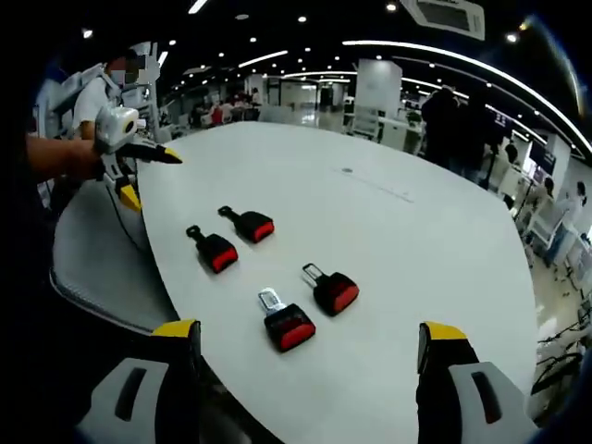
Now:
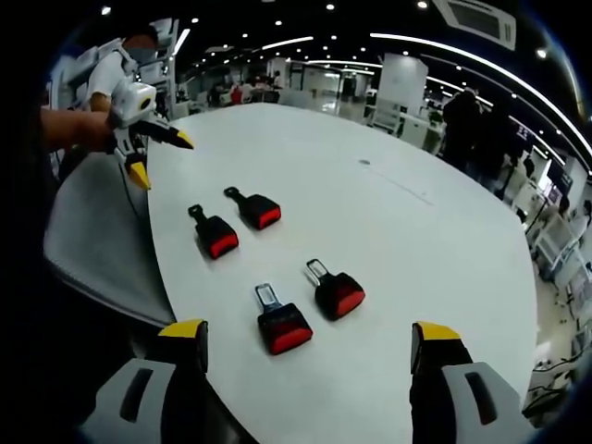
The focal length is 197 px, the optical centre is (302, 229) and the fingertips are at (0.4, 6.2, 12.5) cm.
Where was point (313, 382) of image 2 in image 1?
[321, 375]
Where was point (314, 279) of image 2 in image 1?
[311, 281]
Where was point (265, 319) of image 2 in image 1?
[271, 321]
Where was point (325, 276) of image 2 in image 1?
[320, 277]
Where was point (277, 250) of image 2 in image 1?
[274, 259]
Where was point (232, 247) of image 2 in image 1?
[232, 260]
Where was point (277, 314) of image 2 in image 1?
[282, 315]
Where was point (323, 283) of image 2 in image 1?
[319, 284]
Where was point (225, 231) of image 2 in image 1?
[224, 247]
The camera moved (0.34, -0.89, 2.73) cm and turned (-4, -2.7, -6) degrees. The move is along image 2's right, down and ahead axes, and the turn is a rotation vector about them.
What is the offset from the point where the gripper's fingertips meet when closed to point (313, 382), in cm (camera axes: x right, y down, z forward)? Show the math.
In image 1: (321, 375)
Lens distortion: too large to triangulate
Depth ~ 16.6 cm
Right of the camera ~ 1.1 cm
Down from the camera ~ 16.6 cm
Offset = (right, down, depth) - fingertips = (1.1, 16.6, 16.6) - (0.4, 6.2, 12.5) = (0.7, 10.4, 4.1) cm
Between the fingers? no
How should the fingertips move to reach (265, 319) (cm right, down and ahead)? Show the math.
In image 1: (271, 321)
Lens distortion: small
Corrected for the turn = (271, 321) rotated by (4, 2.7, 6) degrees = (273, 301)
Shift in y = 301 - 319 = -18 px
Pixels from centre = 301 - 229 = 72 px
Depth = (focal length * move down - pixels from centre * move ahead) / shift = (197 * (-0.89) - 72 * 2.73) / (-18) = (-175.33 - 196.56) / (-18) = -371.89 / (-18) = 20.7 cm
Right of the camera ~ -4.3 cm
Down from the camera ~ 10.4 cm
Offset = (right, down, depth) - fingertips = (-4.3, 10.4, 20.7) - (0.4, 6.2, 12.5) = (-4.7, 4.2, 8.2) cm
Between the fingers? no
